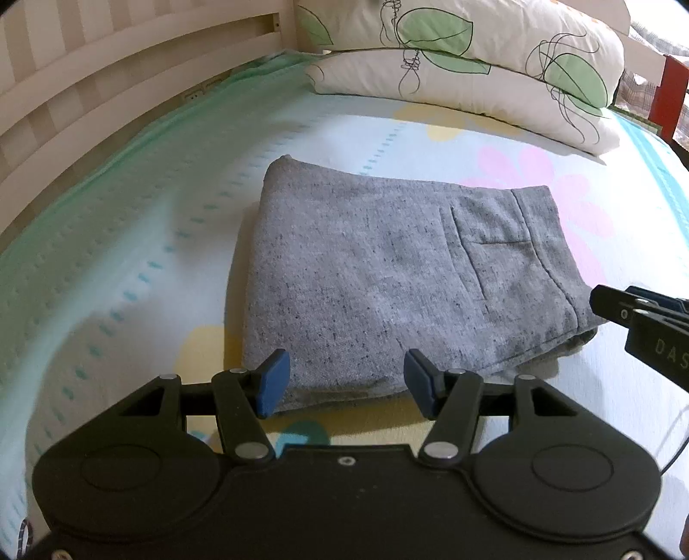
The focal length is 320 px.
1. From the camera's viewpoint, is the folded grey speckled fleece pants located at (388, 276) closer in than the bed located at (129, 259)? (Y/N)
Y.
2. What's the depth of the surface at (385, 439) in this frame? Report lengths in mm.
173 millimeters.
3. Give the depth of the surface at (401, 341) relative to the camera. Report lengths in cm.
18.8 centimeters.
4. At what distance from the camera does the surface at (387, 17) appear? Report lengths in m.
0.414 meters.
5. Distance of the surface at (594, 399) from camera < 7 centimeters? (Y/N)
N.
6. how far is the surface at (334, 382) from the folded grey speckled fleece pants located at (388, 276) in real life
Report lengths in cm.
8.4 centimeters.
